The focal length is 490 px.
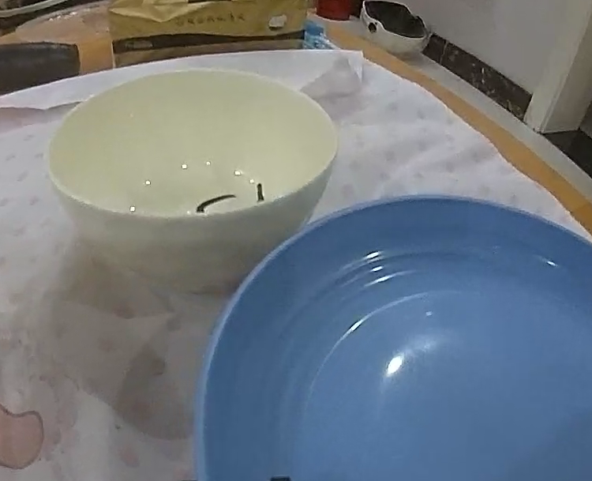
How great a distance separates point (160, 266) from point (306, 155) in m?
0.081

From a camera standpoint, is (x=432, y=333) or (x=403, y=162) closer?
(x=432, y=333)

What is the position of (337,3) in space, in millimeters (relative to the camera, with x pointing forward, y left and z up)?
(1834, -191, 994)

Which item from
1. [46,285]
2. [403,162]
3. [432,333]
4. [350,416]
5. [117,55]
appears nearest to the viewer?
[350,416]

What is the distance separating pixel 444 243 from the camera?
19.5 centimetres

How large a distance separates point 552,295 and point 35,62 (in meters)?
0.394

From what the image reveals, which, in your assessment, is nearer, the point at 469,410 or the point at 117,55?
the point at 469,410

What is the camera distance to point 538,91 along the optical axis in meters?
1.368

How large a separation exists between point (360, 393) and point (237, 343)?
0.049m

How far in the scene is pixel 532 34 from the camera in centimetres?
131.6

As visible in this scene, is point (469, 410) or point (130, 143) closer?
point (469, 410)

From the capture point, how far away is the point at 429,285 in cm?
19.1

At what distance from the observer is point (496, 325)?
184 millimetres

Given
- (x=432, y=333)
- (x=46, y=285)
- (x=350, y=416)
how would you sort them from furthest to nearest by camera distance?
(x=46, y=285), (x=432, y=333), (x=350, y=416)

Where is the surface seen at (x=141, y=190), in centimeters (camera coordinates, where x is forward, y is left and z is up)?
(23.4, 7.6, 2.7)

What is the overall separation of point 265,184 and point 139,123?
6.9 cm

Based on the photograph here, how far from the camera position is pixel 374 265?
186 mm

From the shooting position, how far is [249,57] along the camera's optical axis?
364 mm

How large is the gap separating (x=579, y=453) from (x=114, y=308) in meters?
0.200

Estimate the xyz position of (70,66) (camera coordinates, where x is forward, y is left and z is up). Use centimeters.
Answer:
(35.8, 17.8, 15.6)

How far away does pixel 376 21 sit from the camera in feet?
5.099

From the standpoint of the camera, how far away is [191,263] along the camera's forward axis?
0.175 m

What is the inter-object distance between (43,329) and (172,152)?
0.354ft
